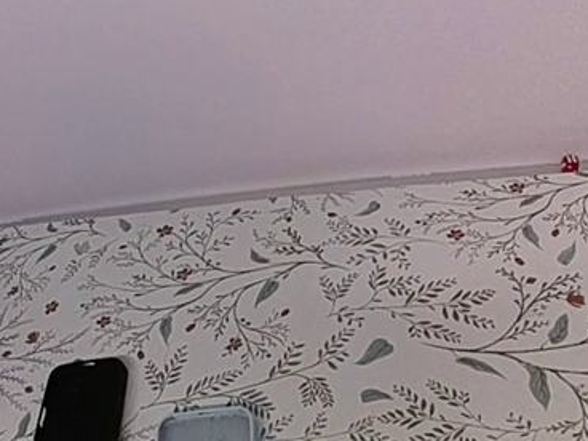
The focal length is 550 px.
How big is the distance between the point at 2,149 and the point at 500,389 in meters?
0.596

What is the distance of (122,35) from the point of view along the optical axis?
498 millimetres

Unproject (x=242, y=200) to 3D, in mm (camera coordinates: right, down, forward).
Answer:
(-56, -22, 586)

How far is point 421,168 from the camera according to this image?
579mm

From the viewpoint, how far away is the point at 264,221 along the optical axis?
553mm

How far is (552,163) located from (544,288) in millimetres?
184

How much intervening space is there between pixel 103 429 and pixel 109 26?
1.224 feet

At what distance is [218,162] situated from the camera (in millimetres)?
592

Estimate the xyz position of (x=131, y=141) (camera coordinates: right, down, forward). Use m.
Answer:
(-0.179, -0.089, 0.582)

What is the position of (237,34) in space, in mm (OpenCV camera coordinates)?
(-51, -176, 492)

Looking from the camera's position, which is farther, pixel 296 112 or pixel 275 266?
pixel 296 112

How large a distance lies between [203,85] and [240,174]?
0.114m

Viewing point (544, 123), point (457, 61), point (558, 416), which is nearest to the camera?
point (558, 416)

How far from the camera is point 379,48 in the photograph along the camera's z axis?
493 millimetres

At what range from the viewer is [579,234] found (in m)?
0.458

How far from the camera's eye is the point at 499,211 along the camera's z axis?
0.499m

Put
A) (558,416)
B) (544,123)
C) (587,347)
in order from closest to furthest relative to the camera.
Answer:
(558,416) < (587,347) < (544,123)

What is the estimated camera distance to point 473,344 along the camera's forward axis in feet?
1.310

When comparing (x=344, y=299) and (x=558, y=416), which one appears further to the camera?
(x=344, y=299)

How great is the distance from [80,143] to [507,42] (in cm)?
46.8

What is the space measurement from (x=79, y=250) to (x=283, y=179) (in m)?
0.243

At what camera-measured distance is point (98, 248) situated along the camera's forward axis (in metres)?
0.572

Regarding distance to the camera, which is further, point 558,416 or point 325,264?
point 325,264
